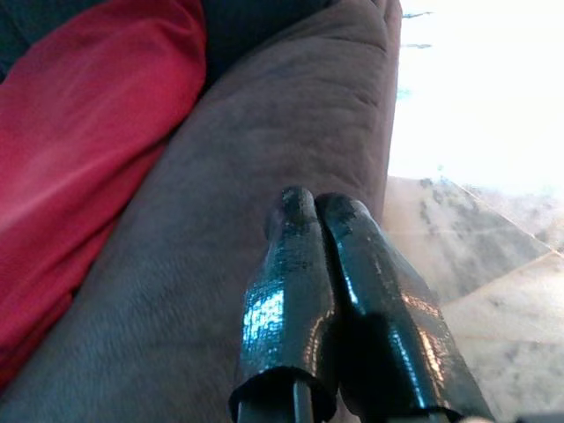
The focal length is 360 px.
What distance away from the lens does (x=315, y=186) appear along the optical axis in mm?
250

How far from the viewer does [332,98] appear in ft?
1.071

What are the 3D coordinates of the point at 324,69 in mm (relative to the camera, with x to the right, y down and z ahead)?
(44, -140, 359)

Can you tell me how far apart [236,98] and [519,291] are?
663 mm

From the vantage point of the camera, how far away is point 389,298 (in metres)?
0.057

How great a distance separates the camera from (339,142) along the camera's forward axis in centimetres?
29.0

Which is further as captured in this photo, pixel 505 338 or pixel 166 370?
pixel 505 338

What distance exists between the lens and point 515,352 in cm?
61.8

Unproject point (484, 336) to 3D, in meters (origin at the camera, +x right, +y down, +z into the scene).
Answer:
(0.374, 0.238, 0.646)

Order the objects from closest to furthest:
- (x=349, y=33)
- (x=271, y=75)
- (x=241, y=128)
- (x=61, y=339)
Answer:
(x=61, y=339) → (x=241, y=128) → (x=271, y=75) → (x=349, y=33)

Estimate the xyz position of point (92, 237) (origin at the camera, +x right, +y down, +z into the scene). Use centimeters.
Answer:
(-15.8, 2.6, 29.4)

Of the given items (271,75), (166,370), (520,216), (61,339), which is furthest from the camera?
(520,216)

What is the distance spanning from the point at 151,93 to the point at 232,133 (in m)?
0.154

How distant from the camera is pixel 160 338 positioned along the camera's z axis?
18.6 cm

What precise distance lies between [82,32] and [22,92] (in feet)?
0.389

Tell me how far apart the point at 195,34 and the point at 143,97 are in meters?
0.127

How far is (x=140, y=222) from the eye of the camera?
27.2 cm

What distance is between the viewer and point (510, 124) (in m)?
0.980

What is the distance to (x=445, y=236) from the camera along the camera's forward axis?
80.1cm

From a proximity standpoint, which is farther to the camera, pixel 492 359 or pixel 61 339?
pixel 492 359

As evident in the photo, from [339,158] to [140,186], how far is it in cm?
19.1

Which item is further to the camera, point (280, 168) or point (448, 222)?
point (448, 222)

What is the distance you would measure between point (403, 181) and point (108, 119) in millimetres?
765
